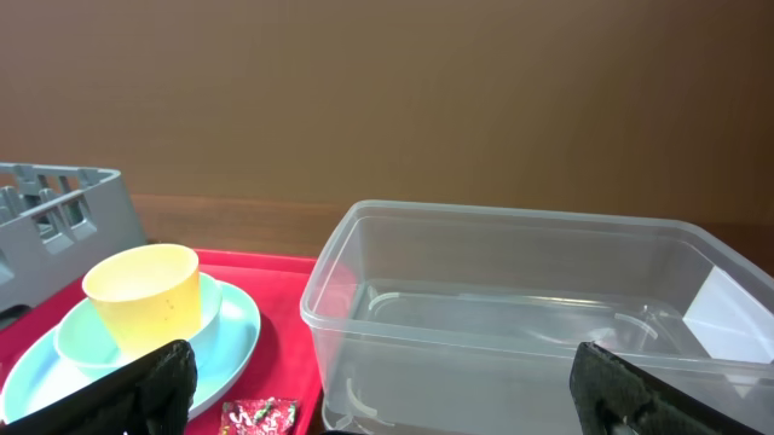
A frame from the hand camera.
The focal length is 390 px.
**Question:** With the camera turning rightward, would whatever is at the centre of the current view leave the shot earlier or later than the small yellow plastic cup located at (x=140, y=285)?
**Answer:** Later

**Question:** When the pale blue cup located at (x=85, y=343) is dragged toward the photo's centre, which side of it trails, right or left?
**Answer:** Left

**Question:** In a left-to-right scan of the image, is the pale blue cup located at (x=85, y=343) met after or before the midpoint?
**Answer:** Before

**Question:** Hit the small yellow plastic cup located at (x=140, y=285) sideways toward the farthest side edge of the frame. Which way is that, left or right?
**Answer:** Right

